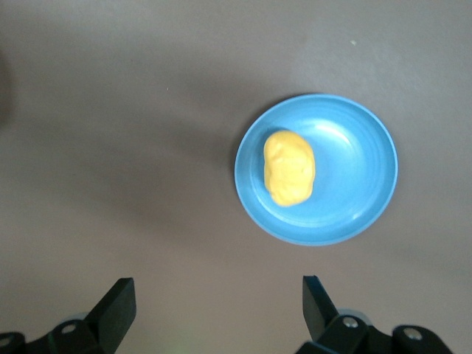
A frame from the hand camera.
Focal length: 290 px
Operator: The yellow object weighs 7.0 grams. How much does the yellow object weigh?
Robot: 7.0 grams
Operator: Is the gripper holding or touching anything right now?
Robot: No, its fingers are open and nothing is between them.
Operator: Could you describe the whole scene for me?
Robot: The camera looks down on a plain grey-beige surface with soft shadows across it. A round, shiny blue dish lies right of centre with a smooth, lumpy yellow object near its left side. Two black gripper fingers reach in from the bottom corners, spread apart.
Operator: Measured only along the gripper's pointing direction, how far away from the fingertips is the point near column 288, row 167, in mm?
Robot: 165 millimetres.
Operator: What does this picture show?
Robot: A lumpy yellow object sits on a round blue plate on a plain greyish surface, with two black gripper fingers at the bottom of the view.
